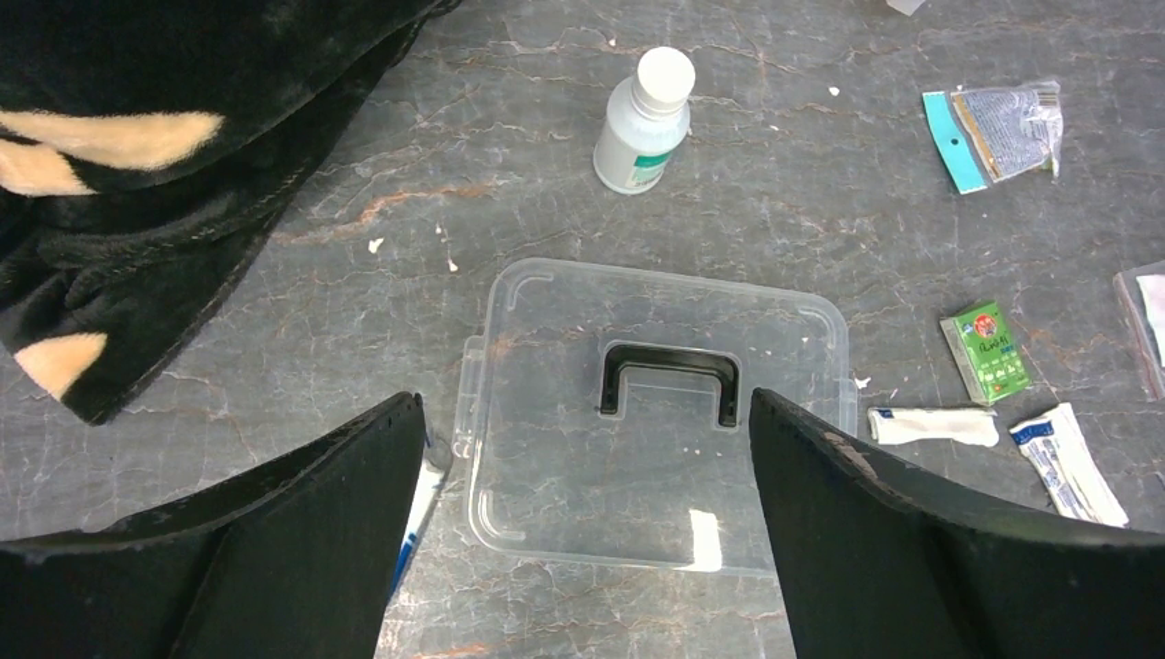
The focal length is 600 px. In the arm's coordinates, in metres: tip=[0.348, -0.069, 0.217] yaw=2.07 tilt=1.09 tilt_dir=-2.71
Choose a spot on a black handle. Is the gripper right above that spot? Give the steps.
Black handle: at (672, 357)
Spot straight below the gripper: (545, 433)
Error right in the picture ≈ 0.070 m
Error up in the picture ≈ 0.040 m
Picture right, in the arm's axes = (cos(yaw), sin(yaw)) = (cos(2.07), sin(2.07)) = (-0.479, 0.878)
Picture up, in the arm's axes = (-sin(yaw), cos(yaw)) = (-0.878, -0.479)
Move = error right × picture right + error up × picture up = 0.070 × (-0.479, 0.878) + 0.040 × (-0.878, -0.479) = (-0.069, 0.042) m
Goal = tip + move = (0.348, -0.069) + (-0.069, 0.042) = (0.279, -0.027) m
Length of the move = √((-0.069)² + 0.042²) = 0.081 m
Lined up (within 0.02 m)? 0.081 ≥ 0.02, so no
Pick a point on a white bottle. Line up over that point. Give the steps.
White bottle: at (643, 122)
Spot straight below the gripper: (545, 433)
Error right in the picture ≈ 0.046 m
Error up in the picture ≈ 0.156 m
Picture right, in the arm's axes = (cos(yaw), sin(yaw)) = (cos(2.07), sin(2.07)) = (-0.479, 0.878)
Picture up, in the arm's axes = (-sin(yaw), cos(yaw)) = (-0.878, -0.479)
Move = error right × picture right + error up × picture up = 0.046 × (-0.479, 0.878) + 0.156 × (-0.878, -0.479) = (-0.159, -0.034) m
Goal = tip + move = (0.348, -0.069) + (-0.159, -0.034) = (0.189, -0.103) m
Length of the move = √((-0.159)² + (-0.034)²) = 0.163 m
Lined up already (within 0.02 m)? 0.163 ≥ 0.02, so no
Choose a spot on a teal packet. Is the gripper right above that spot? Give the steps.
Teal packet: at (995, 131)
Spot straight below the gripper: (545, 433)
Error right in the picture ≈ 0.308 m
Error up in the picture ≈ 0.202 m
Picture right, in the arm's axes = (cos(yaw), sin(yaw)) = (cos(2.07), sin(2.07)) = (-0.479, 0.878)
Picture up, in the arm's axes = (-sin(yaw), cos(yaw)) = (-0.878, -0.479)
Move = error right × picture right + error up × picture up = 0.308 × (-0.479, 0.878) + 0.202 × (-0.878, -0.479) = (-0.325, 0.174) m
Goal = tip + move = (0.348, -0.069) + (-0.325, 0.174) = (0.023, 0.105) m
Length of the move = √((-0.325)² + 0.174²) = 0.369 m
Lined up (within 0.02 m)? 0.369 ≥ 0.02, so no
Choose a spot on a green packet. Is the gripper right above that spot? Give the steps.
Green packet: at (985, 348)
Spot straight below the gripper: (545, 433)
Error right in the picture ≈ 0.277 m
Error up in the picture ≈ 0.050 m
Picture right, in the arm's axes = (cos(yaw), sin(yaw)) = (cos(2.07), sin(2.07)) = (-0.479, 0.878)
Picture up, in the arm's axes = (-sin(yaw), cos(yaw)) = (-0.878, -0.479)
Move = error right × picture right + error up × picture up = 0.277 × (-0.479, 0.878) + 0.050 × (-0.878, -0.479) = (-0.177, 0.219) m
Goal = tip + move = (0.348, -0.069) + (-0.177, 0.219) = (0.171, 0.150) m
Length of the move = √((-0.177)² + 0.219²) = 0.282 m
Lined up (within 0.02 m)? 0.282 ≥ 0.02, so no
